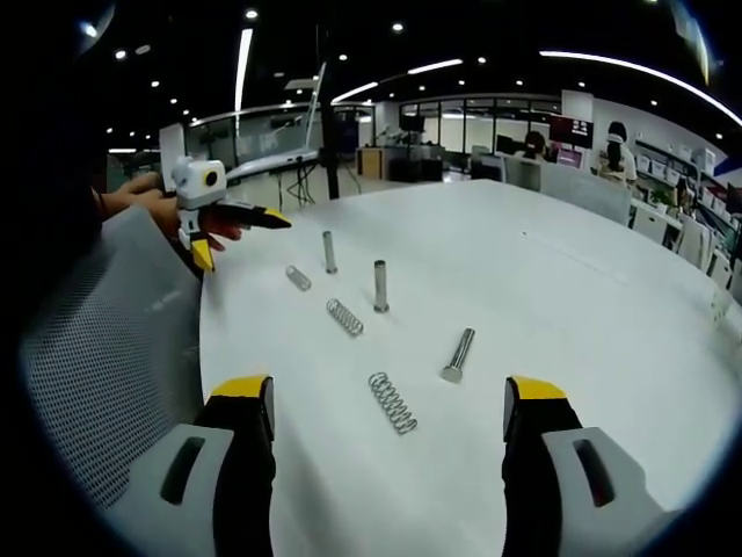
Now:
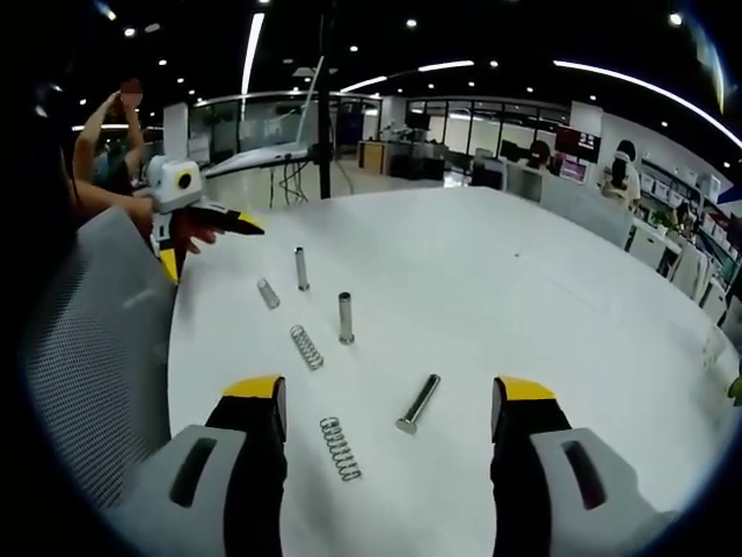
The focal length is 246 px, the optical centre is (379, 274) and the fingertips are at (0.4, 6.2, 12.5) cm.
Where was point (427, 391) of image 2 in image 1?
[465, 342]
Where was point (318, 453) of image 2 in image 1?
[365, 413]
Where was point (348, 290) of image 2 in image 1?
[382, 258]
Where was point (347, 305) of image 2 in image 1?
[382, 272]
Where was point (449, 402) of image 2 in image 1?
[484, 356]
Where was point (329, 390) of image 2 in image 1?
[373, 352]
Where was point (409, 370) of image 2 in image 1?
[443, 330]
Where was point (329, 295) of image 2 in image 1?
[358, 275]
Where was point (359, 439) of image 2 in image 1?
[409, 390]
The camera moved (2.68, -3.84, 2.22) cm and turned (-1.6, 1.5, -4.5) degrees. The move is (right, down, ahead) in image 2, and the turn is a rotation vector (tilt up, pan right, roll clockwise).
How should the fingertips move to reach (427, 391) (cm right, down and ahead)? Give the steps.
In image 1: (465, 342)
Lens distortion: too large to triangulate
Depth by eye: about 19.5 cm
Right of the camera: about 4.2 cm
Down from the camera: about 10.2 cm
From the fingertips = (right, down, depth) - fingertips = (4.2, 10.2, 19.5) - (0.4, 6.2, 12.5) = (3.8, 4.0, 7.0) cm
Would the fingertips close on that exact spot? no
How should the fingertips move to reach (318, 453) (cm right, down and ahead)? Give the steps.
In image 1: (365, 413)
Lens distortion: too large to triangulate
Depth by eye: about 14.6 cm
Right of the camera: about -4.7 cm
Down from the camera: about 13.6 cm
From the fingertips = (right, down, depth) - fingertips = (-4.7, 13.6, 14.6) - (0.4, 6.2, 12.5) = (-5.1, 7.4, 2.1) cm
Would the fingertips close on that exact spot? no
